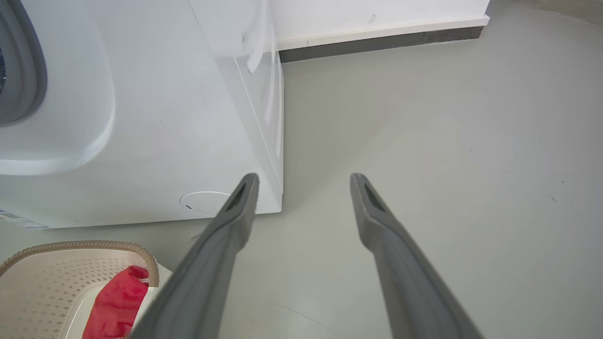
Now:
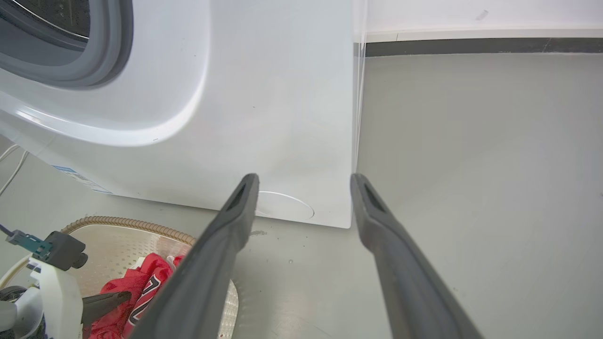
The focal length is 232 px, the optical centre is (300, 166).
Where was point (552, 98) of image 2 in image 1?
[433, 80]
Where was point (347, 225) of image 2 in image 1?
[278, 209]
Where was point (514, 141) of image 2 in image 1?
[405, 120]
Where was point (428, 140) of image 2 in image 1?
[341, 129]
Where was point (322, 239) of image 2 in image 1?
[261, 227]
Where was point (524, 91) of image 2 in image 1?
[412, 77]
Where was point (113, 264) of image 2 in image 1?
[60, 293]
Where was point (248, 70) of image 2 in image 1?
[147, 95]
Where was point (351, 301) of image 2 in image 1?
[290, 272]
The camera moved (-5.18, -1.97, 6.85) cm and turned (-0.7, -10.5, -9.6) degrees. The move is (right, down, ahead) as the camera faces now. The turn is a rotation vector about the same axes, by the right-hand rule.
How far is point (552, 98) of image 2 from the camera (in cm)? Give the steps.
In image 1: (433, 80)
Lens distortion: too large to triangulate
Depth by eye: about 51.5 cm
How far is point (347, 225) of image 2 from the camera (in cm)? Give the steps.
In image 1: (278, 209)
Lens distortion: small
Corrected for the turn = (278, 209) rotated by (0.7, 10.5, 9.6) degrees = (314, 205)
Parallax in x = 314 - 347 = -33 px
Pixels from centre = 314 - 300 = 14 px
Depth = (focal length * move right - pixels from centre * move ahead) / parallax = (232 * (-5.18) - 14 * 6.85) / (-33) = (-1201.76 - 95.9) / (-33) = -1297.66 / (-33) = 39.3 cm
